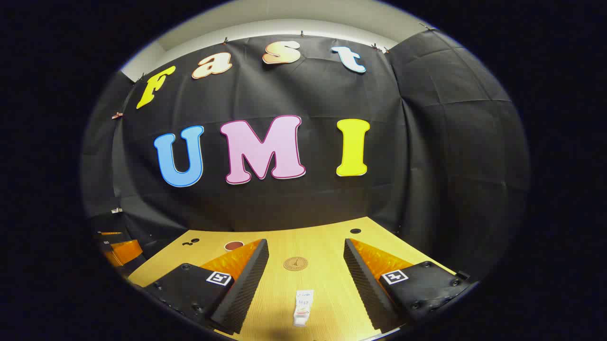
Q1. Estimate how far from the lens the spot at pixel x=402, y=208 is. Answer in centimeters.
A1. 75.1

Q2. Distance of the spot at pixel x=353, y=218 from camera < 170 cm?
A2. Yes

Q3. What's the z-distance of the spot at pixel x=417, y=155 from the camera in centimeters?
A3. 66.2

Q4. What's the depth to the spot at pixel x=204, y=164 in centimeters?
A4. 58.4

